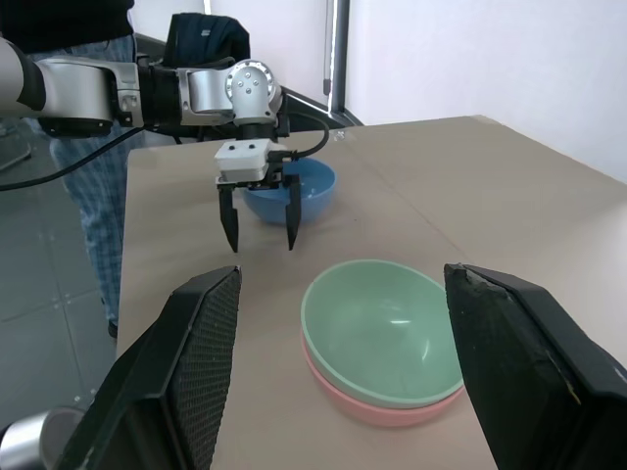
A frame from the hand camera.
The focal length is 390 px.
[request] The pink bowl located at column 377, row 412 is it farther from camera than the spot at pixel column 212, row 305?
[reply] Yes.
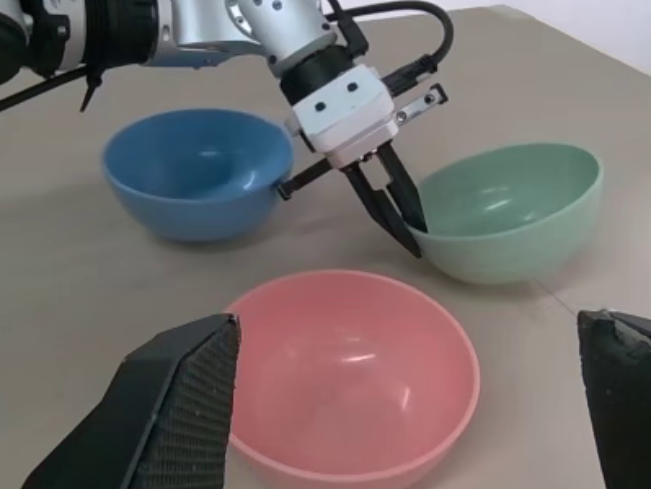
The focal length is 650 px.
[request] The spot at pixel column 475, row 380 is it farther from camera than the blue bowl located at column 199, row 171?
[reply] No.
